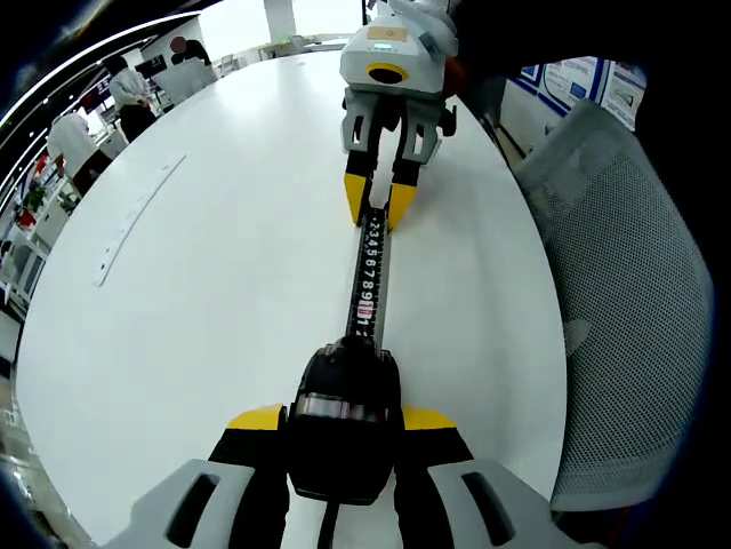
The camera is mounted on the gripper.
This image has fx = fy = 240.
What distance separates point column 328, row 326 from the camera? A rough figure will do. About 18 cm.
What's the depth of the blade at column 368, row 280 in this frame? A rough figure will do. About 19 cm.
Would you say the case at column 344, row 418 lies more than 6.2 cm from where the camera is? Write 1 for yes and 0 for no. 1
what depth is point column 351, row 253 at
A rough figure will do. About 21 cm.
Point column 247, row 392 closer than point column 436, row 257? Write 1 for yes and 0 for no. 1
